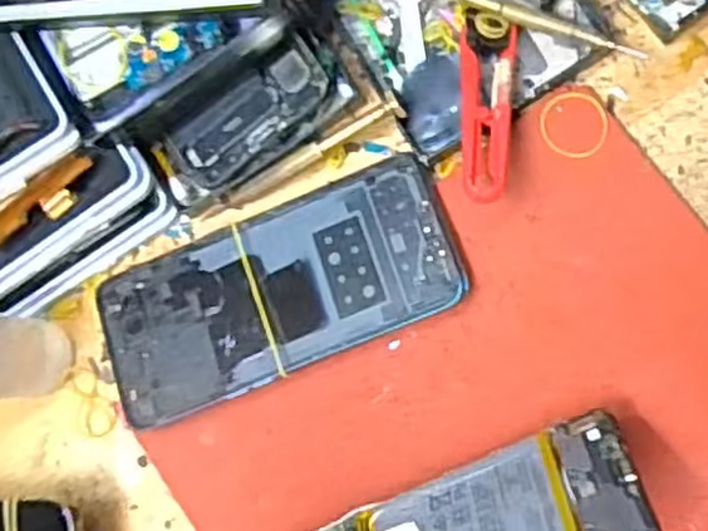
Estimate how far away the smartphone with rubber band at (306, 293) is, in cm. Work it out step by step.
Edges: (109, 361), (448, 222)
Real size ~ 16.1 cm
Size in pixels = sqrt((448 - 109)**2 + (361 - 222)**2) = 366 px
Focal length ~ 850 px
Distance = focal length * real size / size in pixels = 850 * 16.1 / 366 = 37.4 cm
